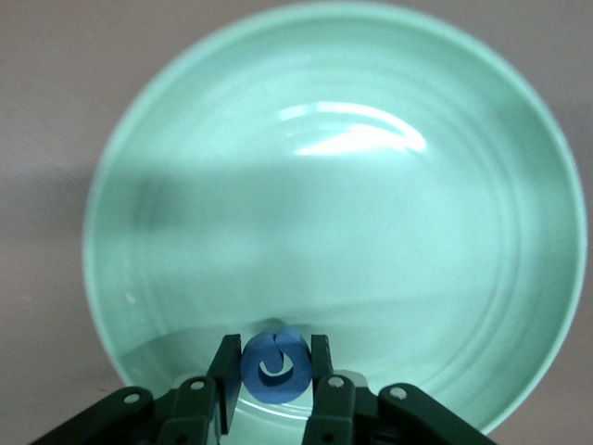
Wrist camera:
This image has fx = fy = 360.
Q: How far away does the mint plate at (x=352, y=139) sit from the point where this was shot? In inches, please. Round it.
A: Depth: 6 in.
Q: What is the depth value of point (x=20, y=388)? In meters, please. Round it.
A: Somewhere near 0.18 m.
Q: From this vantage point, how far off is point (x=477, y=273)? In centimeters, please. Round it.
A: It's roughly 16 cm from the lens.
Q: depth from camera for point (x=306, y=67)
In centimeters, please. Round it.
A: Estimated at 14 cm.
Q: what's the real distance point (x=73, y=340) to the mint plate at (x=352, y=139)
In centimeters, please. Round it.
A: My estimate is 16 cm.
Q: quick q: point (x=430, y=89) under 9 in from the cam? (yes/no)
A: yes
